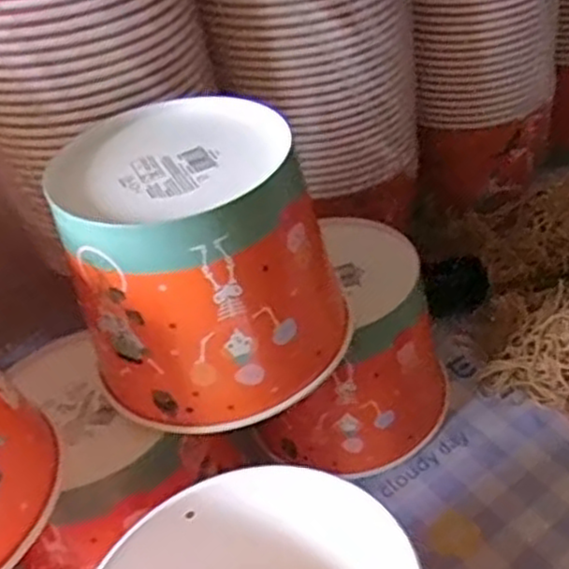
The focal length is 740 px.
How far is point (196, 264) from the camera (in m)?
0.366
